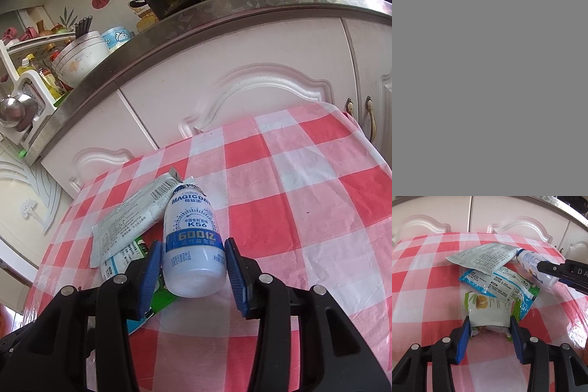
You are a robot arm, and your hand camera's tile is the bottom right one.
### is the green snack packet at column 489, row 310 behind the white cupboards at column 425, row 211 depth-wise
No.

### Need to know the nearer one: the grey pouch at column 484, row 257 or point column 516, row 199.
The grey pouch at column 484, row 257.

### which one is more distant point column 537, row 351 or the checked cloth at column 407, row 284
The checked cloth at column 407, row 284.

